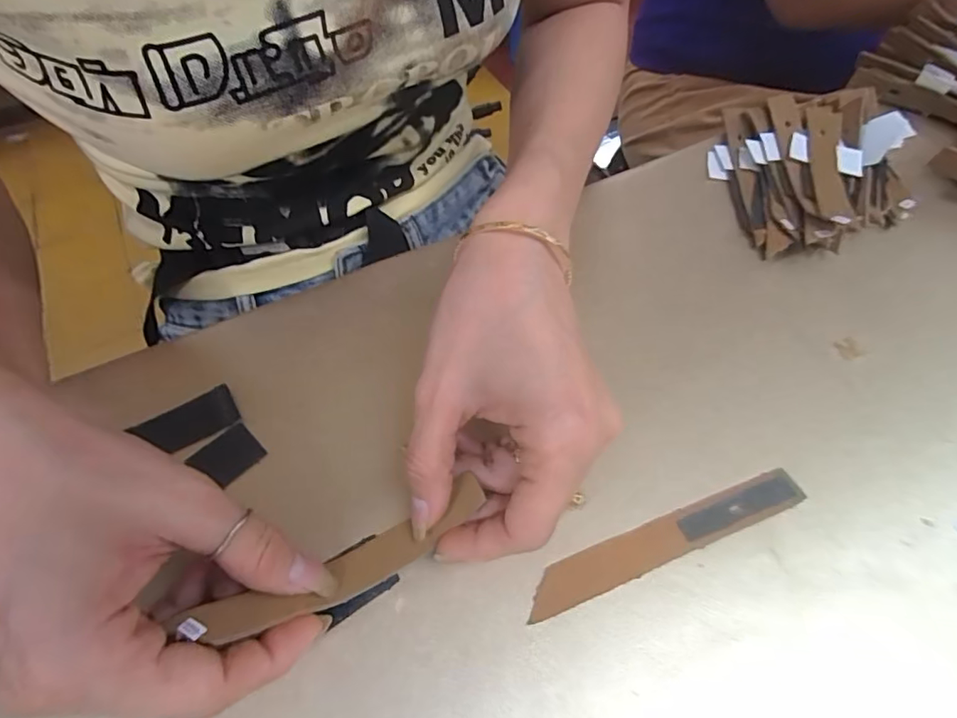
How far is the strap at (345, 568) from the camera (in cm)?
19.9
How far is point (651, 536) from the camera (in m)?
0.22
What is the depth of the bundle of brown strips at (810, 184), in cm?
33.0
